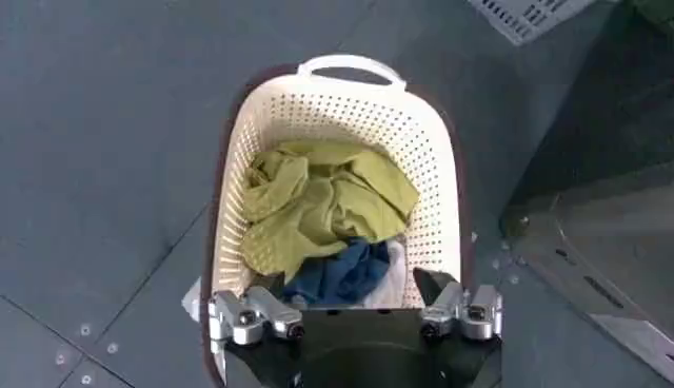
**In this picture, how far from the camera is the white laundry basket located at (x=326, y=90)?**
It's 46.4 cm away.

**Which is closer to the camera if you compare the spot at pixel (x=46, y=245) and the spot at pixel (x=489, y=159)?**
The spot at pixel (x=46, y=245), I think.

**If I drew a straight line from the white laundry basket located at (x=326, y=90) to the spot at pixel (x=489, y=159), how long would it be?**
Approximately 41.2 cm.

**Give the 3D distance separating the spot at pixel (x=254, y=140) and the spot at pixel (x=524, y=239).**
About 49.9 cm, straight-line.

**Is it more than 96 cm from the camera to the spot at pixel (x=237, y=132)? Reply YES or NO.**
NO.

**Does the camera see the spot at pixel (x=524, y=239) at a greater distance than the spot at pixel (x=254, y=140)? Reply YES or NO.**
YES.

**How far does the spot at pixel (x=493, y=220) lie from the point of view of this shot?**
Somewhere near 67.7 cm.

